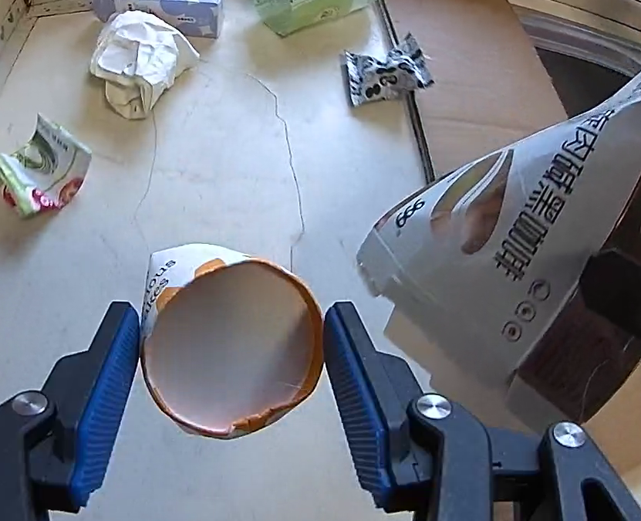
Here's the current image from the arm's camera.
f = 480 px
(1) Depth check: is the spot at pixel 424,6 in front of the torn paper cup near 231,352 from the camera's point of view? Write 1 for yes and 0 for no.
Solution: 0
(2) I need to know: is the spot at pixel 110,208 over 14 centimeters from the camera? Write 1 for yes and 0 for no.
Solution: 1
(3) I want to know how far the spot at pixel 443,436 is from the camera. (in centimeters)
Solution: Roughly 7.8 centimeters.
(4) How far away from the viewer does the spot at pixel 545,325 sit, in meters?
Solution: The depth is 0.142 meters.
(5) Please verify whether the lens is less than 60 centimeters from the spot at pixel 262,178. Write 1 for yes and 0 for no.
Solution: 1
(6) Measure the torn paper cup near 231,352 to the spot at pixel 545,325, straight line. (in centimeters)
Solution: Straight line: 9.9 centimeters.
